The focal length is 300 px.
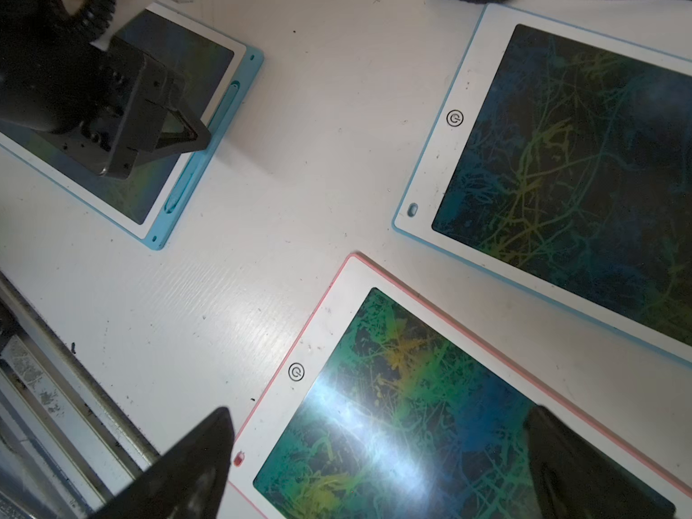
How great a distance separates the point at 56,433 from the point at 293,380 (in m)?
0.211

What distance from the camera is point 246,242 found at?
25.7cm

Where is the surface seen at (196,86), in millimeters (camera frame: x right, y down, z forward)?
(-134, -145, 284)

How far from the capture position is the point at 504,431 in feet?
0.648

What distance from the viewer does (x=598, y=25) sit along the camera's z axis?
0.213 m

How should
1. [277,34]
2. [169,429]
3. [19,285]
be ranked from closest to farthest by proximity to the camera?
[169,429], [277,34], [19,285]

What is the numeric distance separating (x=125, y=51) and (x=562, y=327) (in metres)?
0.314

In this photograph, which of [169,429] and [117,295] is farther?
[117,295]

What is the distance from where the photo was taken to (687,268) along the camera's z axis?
182mm

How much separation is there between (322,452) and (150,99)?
24.3cm

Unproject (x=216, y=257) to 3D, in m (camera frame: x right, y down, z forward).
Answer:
(-0.106, -0.002, 0.262)

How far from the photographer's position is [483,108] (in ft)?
0.736

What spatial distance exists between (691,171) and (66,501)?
0.524 m

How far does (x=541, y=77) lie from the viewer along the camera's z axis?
21.7cm

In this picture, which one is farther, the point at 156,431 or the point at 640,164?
the point at 156,431

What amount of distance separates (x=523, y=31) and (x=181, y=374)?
14.63 inches

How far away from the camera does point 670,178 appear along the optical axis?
0.623 ft

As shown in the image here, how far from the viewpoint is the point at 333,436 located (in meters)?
0.222

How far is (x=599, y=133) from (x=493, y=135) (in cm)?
7.3

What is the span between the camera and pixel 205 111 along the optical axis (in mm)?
279

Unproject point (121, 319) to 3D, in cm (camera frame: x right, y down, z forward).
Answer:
(-18.9, 4.8, 27.5)

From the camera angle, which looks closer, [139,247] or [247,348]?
[247,348]

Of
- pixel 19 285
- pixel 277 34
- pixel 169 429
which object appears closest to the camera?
pixel 169 429
